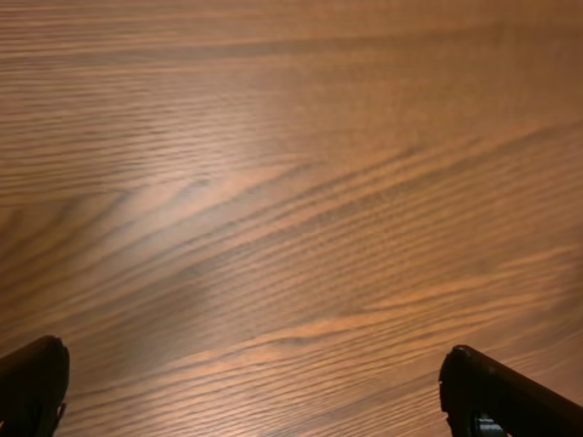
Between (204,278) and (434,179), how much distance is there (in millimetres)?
212

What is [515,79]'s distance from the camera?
0.386 meters

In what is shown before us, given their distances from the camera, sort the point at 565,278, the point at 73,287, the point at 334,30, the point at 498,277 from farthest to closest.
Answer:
the point at 565,278 > the point at 498,277 > the point at 334,30 > the point at 73,287

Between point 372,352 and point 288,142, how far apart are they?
18.1 centimetres

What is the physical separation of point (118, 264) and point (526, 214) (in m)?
0.367

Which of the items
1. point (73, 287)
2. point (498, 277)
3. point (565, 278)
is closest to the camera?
point (73, 287)

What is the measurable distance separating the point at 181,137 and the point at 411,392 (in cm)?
27.8

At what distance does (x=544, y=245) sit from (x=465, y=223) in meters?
0.102

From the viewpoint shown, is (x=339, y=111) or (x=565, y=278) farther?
(x=565, y=278)

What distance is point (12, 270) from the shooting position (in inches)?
8.75

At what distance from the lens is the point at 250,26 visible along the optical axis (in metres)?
0.283

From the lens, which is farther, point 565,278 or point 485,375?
point 565,278

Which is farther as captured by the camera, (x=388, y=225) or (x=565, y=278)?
(x=565, y=278)

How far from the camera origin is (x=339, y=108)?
1.023 feet

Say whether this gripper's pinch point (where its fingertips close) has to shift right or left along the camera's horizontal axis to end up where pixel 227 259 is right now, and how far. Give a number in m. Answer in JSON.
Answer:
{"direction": "left", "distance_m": 0.036}

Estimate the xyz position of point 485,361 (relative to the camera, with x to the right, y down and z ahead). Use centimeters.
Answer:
(4.0, 2.9, 8.4)

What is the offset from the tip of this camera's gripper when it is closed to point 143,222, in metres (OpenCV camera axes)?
(-0.088, -0.031, 0.158)

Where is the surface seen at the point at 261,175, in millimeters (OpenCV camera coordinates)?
(-22, -31, 286)

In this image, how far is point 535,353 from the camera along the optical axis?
39.9 cm

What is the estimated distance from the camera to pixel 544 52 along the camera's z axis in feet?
1.318

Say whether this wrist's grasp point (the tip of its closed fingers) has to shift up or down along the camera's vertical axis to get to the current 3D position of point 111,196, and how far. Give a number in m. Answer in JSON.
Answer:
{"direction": "up", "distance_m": 0.048}

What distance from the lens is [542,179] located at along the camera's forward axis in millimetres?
401

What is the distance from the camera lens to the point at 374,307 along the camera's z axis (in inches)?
12.81

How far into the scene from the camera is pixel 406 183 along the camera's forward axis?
33.7cm

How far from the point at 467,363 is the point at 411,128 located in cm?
27.9

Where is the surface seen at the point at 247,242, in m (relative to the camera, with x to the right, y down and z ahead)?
(-0.032, 0.017, 0.282)

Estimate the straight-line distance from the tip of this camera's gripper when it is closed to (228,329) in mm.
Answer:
191
